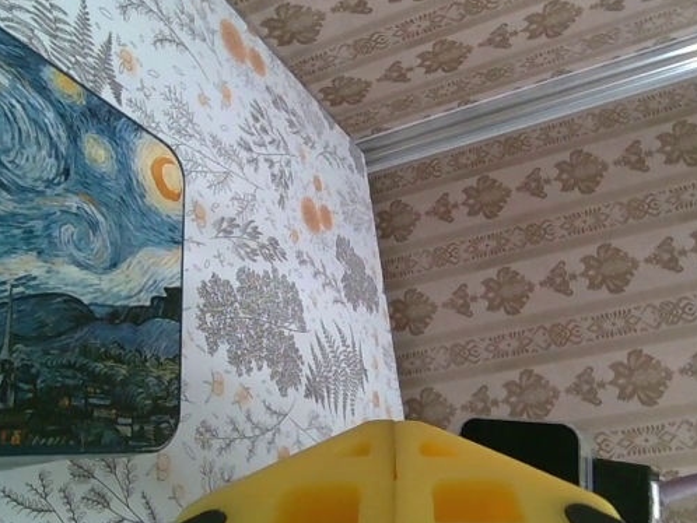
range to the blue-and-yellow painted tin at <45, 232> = 6.9in
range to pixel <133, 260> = 8.2in
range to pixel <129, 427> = 7.4in
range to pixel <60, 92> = 7.6in
